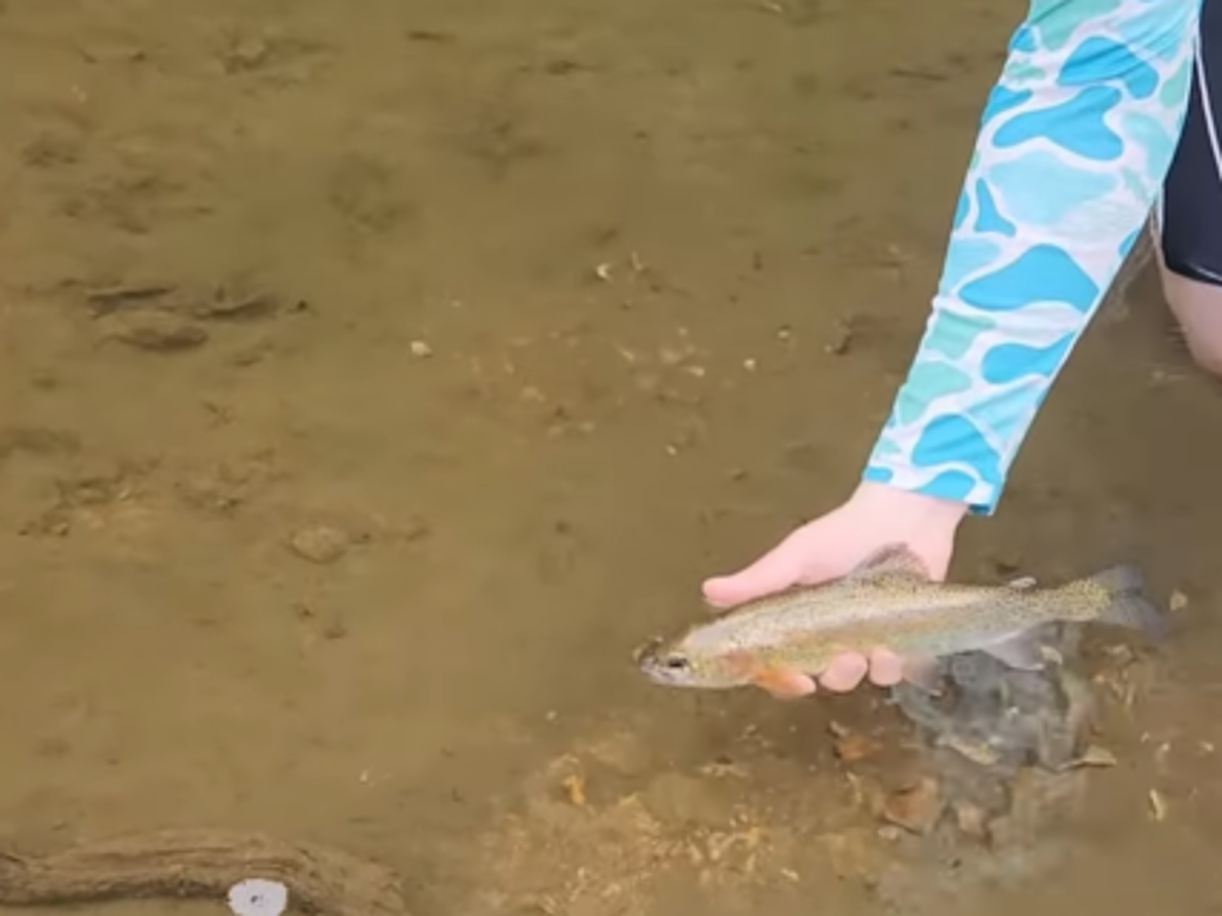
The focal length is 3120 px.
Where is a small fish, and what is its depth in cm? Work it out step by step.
Position in the image: (888, 622)
Opposite edges: (636, 656), (1146, 599)
Size in pixels = √((1146 − 636)² + (656 − 599)²) = 513 px
True size ≈ 24.2 cm
Depth = focal length × true size / size in pixels = 3120 × 24.2 / 513 = 147.2 cm
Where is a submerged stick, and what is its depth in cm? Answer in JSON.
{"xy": [218, 871], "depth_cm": 155.1}
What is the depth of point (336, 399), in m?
1.81
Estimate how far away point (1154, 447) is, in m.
1.78
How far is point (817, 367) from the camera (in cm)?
183.1
